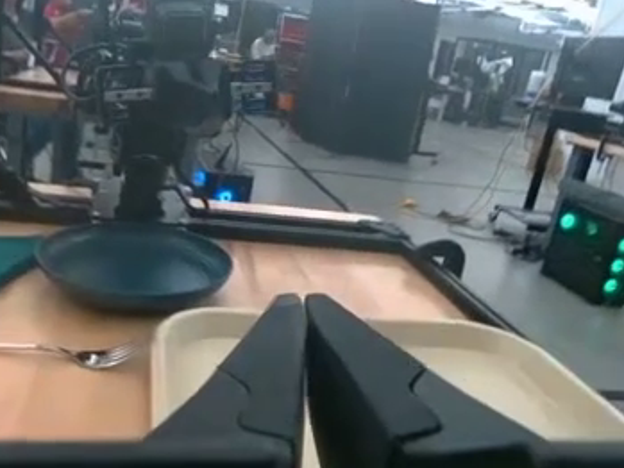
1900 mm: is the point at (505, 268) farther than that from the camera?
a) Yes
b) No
a
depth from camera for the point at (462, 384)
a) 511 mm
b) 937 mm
a
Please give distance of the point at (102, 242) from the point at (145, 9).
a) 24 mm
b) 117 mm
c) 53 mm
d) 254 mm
d
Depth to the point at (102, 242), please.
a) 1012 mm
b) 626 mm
b
